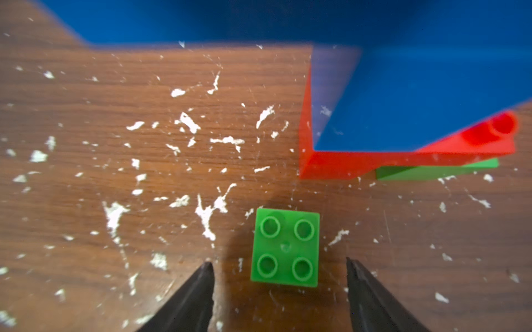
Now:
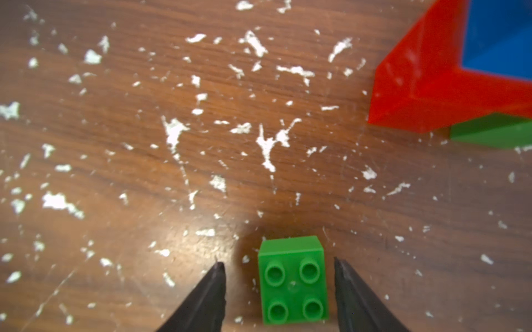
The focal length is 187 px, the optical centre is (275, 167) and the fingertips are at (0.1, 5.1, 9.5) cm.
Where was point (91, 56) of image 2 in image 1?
[37, 156]
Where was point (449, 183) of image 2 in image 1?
[385, 222]
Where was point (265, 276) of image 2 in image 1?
out of view
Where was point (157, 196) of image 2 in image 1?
[96, 286]
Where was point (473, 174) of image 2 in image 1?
[406, 210]
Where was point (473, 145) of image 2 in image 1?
[400, 182]
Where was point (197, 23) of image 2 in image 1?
[136, 113]
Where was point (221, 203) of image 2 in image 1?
[162, 283]
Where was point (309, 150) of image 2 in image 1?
[247, 213]
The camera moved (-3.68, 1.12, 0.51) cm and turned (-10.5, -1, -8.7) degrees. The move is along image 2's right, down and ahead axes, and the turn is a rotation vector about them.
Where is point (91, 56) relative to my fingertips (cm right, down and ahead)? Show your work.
Same point in image 1: (37, 156)
Lens distortion: small
With the camera's turn undone = (37, 156) rotated by (10.5, 1, 8.7) degrees = (42, 85)
Parallax in x = 42 - 91 = -49 px
Pixels from centre = 42 - 275 = -233 px
Depth = (focal length * move right - pixels from centre * move ahead) / parallax = (187 * (-3.68) - (-233) * 0.51) / (-49) = (-688.16 - (-118.83)) / (-49) = -569.33 / (-49) = 11.6 cm
Right of the camera ~ -11.5 cm
Down from the camera ~ -6.5 cm
Offset = (right, down, depth) - fingertips = (-11.5, -6.5, 11.6) - (0.1, 5.1, 9.5) = (-11.6, -11.6, 2.1) cm
Between the fingers? no
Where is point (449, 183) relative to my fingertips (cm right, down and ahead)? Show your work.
Same point in image 1: (385, 222)
Lens distortion: small
With the camera's turn undone = (385, 222) rotated by (10.5, 1, 8.7) degrees = (378, 202)
Parallax in x = 378 - 449 = -71 px
Pixels from centre = 378 - 275 = 103 px
Depth = (focal length * move right - pixels from centre * move ahead) / parallax = (187 * (-3.68) - 103 * 0.51) / (-71) = (-688.16 - 52.53) / (-71) = -740.69 / (-71) = 10.4 cm
Right of the camera = (x - centre x) * depth / focal length = (449 - 275) * 10.4 / 187 = 9.7 cm
Down from the camera = (y - centre y) * depth / focal length = (183 - 167) * 10.4 / 187 = 0.9 cm
Offset = (right, down, depth) - fingertips = (9.7, 0.9, 10.4) - (0.1, 5.1, 9.5) = (9.6, -4.2, 0.9) cm
Between the fingers? no
